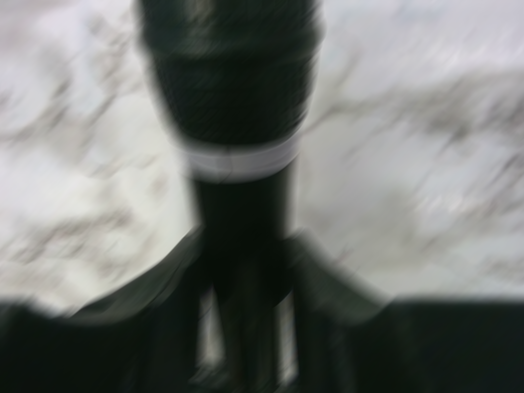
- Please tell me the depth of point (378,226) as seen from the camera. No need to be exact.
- about 207 mm
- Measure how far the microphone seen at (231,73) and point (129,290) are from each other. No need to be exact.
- about 58 mm
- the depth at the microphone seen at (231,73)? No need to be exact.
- about 75 mm
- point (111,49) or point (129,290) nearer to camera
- point (129,290)
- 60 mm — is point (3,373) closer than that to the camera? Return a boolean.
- true
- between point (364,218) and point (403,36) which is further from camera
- point (364,218)
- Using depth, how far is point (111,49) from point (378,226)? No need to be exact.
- about 201 mm
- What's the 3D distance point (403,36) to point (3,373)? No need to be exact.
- about 201 mm
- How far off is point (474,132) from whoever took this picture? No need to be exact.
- about 181 mm
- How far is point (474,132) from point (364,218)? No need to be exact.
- about 75 mm
